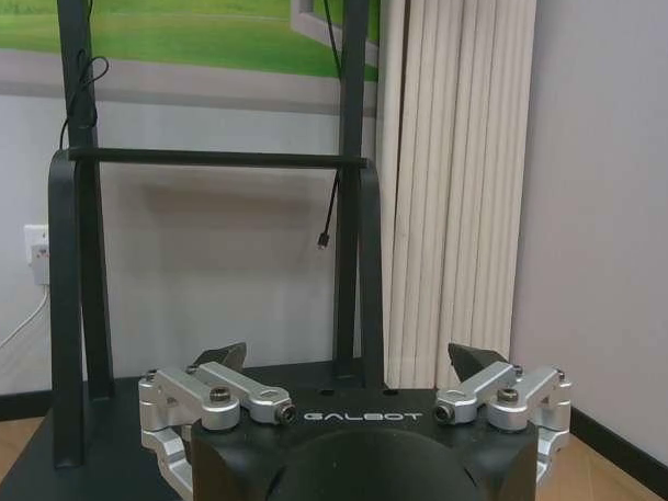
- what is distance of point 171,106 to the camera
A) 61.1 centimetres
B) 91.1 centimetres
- B)
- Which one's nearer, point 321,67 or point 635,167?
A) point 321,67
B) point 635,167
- B)
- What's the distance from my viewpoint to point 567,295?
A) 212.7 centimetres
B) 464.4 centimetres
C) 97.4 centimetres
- C)
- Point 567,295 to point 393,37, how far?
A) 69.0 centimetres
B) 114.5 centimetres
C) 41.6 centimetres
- A)
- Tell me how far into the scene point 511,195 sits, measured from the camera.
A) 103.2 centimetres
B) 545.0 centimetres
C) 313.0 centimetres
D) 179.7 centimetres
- A)
